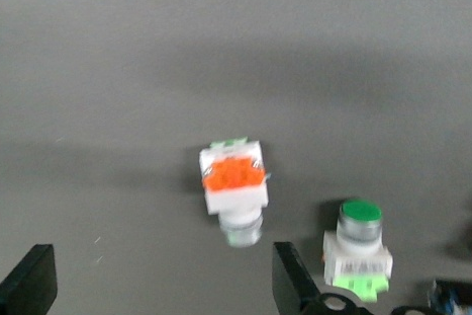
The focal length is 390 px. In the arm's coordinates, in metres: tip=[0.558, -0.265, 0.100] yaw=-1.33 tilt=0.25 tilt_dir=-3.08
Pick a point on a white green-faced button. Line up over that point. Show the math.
White green-faced button: at (358, 247)
Going straight down, the gripper lands at: (181, 164)
Offset right in the image ≈ 0.114 m
Offset up in the image ≈ -0.048 m
Image right, in the arm's axes = (cos(yaw), sin(yaw)) = (cos(-1.33), sin(-1.33)) = (0.238, -0.971)
Image up, in the arm's axes = (-sin(yaw), cos(yaw)) = (0.971, 0.238)
Move = offset right · image right + offset up · image up = 0.114 · (0.238, -0.971) + (-0.048) · (0.971, 0.238) = (-0.019, -0.122) m
Target = tip + move = (0.558, -0.265) + (-0.019, -0.122) = (0.539, -0.387) m
Distance to move = √((-0.019)² + (-0.122)²) = 0.123 m
Lined up before the move (within 0.02 m)? 0.123 ≥ 0.02, so no
